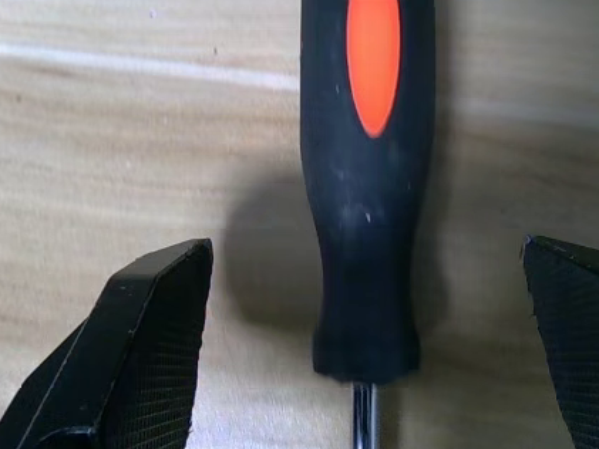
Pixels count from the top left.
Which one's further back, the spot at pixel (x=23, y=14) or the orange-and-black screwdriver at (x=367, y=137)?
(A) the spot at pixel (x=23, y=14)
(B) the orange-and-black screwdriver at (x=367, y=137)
(A)
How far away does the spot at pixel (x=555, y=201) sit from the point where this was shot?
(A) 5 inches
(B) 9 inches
(A)
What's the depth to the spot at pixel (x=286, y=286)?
5 inches
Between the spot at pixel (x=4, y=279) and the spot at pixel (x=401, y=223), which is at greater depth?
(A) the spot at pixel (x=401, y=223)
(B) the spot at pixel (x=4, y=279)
(B)
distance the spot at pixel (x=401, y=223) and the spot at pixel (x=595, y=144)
2 inches
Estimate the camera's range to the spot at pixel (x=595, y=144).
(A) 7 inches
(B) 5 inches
(B)
